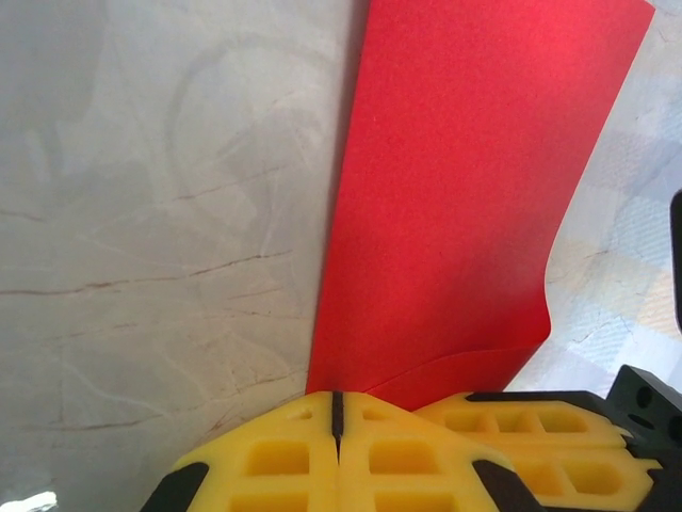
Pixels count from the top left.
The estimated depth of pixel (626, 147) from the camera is 14.6 cm.
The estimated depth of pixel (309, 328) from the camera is 8.1 cm.
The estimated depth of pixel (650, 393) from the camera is 12.4 cm.
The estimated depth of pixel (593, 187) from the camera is 14.1 cm.
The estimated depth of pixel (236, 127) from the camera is 5.6 cm.
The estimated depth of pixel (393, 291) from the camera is 9.2 cm.
